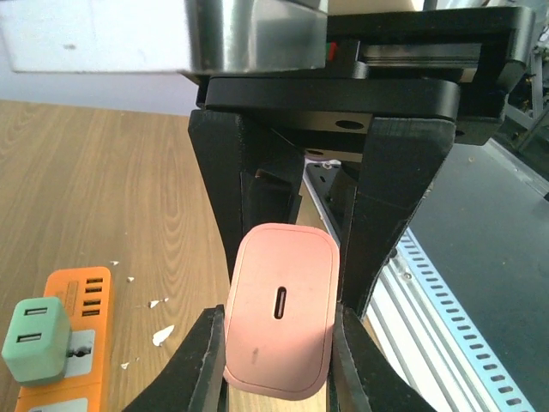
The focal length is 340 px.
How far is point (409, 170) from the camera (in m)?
0.082
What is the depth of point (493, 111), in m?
0.090
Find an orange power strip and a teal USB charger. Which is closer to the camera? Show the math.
Orange power strip: at (84, 289), depth: about 27.9 cm
Teal USB charger: at (35, 348), depth: about 19.8 cm
Compare the depths: 19.8 < 27.9
Closer to the camera: teal USB charger
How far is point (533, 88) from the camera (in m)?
3.231
